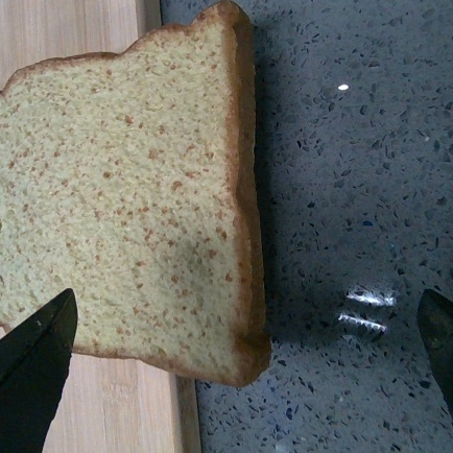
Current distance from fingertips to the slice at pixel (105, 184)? About 6.6 centimetres from the slice at pixel (105, 184).
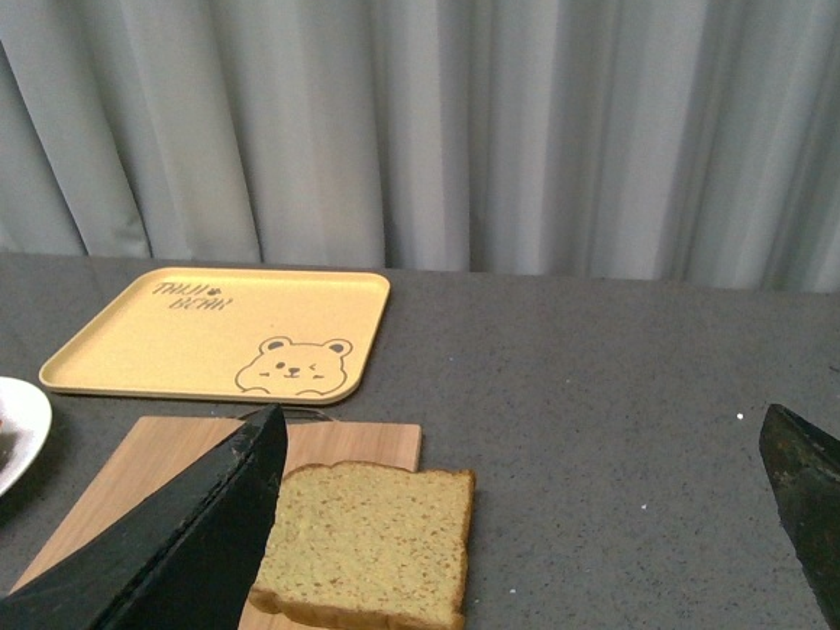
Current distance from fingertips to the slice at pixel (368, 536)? About 30.7 centimetres from the slice at pixel (368, 536).
